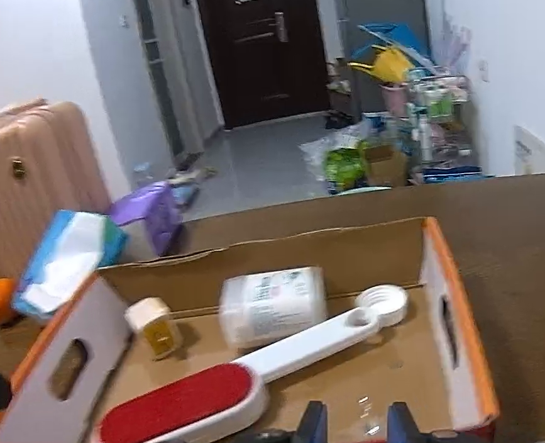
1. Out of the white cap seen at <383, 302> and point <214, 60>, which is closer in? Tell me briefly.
The white cap seen at <383, 302> sits closer.
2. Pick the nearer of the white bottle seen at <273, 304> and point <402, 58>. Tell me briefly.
The white bottle seen at <273, 304> is in front.
